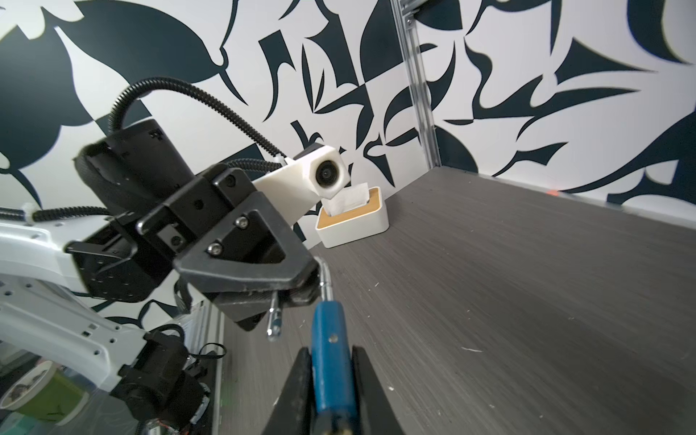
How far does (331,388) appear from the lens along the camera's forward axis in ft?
0.222

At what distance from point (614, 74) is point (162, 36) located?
77.7cm

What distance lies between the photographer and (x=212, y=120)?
1.830 ft

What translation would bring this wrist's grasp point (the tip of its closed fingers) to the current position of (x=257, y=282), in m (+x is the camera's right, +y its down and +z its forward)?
(-0.035, -0.022, 0.023)

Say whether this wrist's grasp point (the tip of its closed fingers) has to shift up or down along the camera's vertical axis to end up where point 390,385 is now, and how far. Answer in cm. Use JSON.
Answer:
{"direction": "down", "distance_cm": 15.7}

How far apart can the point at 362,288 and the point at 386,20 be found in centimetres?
63.1

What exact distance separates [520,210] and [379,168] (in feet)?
1.262

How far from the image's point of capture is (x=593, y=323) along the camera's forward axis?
0.290m

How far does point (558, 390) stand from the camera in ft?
0.846

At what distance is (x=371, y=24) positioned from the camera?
61.6cm

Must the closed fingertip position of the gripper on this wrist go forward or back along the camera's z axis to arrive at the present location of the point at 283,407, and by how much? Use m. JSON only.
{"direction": "back", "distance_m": 0.031}

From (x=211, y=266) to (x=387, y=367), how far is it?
0.311 m

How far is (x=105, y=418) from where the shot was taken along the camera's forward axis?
477mm

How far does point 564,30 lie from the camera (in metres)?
0.388

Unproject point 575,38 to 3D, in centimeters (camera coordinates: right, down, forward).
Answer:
(38.0, -26.6, 38.1)

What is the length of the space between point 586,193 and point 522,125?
17.0 centimetres

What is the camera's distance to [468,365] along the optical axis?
308mm

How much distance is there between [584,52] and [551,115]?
3.98 inches

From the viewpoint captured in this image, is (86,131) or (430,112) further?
(430,112)

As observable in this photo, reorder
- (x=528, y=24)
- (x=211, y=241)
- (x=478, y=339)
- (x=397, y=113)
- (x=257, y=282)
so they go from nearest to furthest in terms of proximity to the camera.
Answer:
(x=257, y=282) → (x=211, y=241) → (x=478, y=339) → (x=528, y=24) → (x=397, y=113)

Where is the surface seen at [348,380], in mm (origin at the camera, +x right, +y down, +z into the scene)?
(5, 43, 71)

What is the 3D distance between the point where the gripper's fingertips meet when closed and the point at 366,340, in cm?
33.0

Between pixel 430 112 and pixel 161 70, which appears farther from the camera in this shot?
pixel 430 112

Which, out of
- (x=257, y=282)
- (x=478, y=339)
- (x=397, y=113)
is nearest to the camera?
(x=257, y=282)

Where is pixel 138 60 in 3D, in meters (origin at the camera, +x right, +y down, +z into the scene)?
(-0.383, -0.296, 0.481)

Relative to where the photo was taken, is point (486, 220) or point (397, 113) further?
point (397, 113)

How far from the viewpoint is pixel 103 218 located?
0.245 meters
